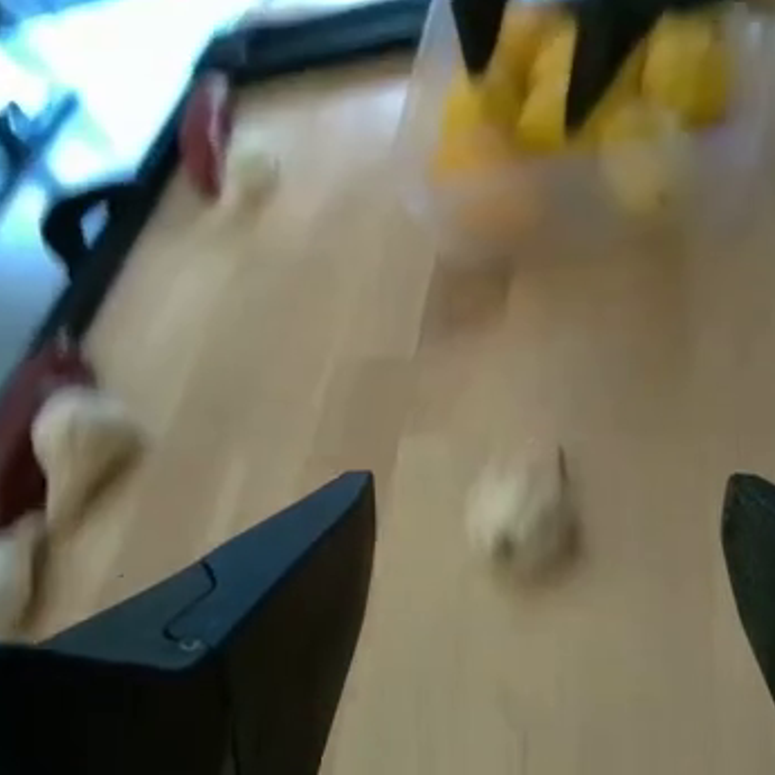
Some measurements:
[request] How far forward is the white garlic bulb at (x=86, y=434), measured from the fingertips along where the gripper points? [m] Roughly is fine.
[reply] 0.24
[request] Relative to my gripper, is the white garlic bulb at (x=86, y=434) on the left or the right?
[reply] left
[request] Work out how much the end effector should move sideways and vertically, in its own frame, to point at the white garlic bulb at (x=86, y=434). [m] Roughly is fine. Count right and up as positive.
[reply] [-0.22, -0.10]
